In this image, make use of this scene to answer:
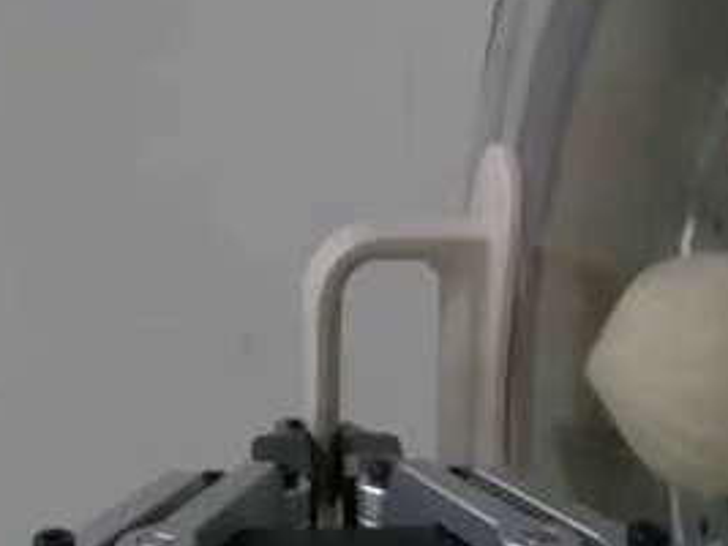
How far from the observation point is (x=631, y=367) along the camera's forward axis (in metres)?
0.30

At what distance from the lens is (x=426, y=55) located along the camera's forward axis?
1.647 feet

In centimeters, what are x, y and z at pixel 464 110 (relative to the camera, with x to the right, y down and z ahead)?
(5.5, -9.2, 51.0)

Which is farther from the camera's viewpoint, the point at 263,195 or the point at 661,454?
the point at 263,195

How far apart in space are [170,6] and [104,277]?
157 millimetres

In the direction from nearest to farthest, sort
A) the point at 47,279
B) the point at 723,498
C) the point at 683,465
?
the point at 683,465, the point at 723,498, the point at 47,279

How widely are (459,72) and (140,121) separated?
18.1 cm

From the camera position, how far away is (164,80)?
487 mm

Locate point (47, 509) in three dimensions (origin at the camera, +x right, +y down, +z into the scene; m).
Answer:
(-0.193, 0.143, 0.533)

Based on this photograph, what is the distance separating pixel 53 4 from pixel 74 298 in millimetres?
166

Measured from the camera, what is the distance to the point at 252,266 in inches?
20.30

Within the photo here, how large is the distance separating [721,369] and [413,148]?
26.6 centimetres

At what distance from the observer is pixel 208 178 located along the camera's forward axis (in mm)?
502

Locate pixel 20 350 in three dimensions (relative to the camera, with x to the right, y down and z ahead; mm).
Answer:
(-202, 46, 510)

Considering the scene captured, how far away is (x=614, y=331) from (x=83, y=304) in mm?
317

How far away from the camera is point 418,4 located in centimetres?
49.5

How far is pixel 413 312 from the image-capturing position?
536 mm

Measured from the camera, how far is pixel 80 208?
49.7 centimetres

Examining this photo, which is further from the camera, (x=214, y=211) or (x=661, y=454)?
(x=214, y=211)

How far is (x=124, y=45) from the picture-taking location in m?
0.48

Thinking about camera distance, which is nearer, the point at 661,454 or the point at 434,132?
the point at 661,454

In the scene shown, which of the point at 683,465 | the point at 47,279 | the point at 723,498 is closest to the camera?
the point at 683,465

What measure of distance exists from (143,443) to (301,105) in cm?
22.1
